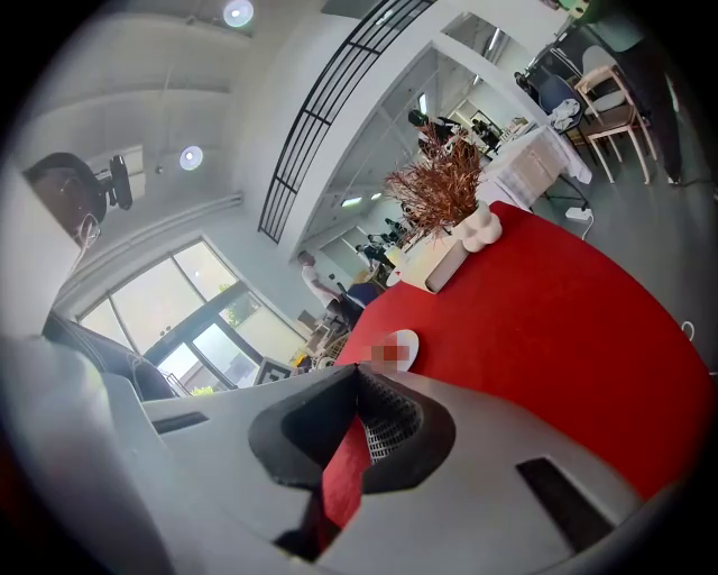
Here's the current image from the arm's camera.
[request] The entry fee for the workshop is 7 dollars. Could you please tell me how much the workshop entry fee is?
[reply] 7 dollars
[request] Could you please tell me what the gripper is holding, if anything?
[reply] It doesn't appear to be holding anything.
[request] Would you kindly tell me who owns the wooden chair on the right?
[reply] I can't tell that from the photo.
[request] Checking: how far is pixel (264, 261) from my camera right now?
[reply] About 372 cm.
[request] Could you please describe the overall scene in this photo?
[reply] This is a wide fisheye view of a bright indoor space with high white ceilings, large windows and a few people in the background. In front of a grey and black gripper is a red tabletop with a white plate, a pale box-like object and a white rounded vase of reddish-brown dried stems. Chairs and a cloth-covered table stand further back on a grey floor.
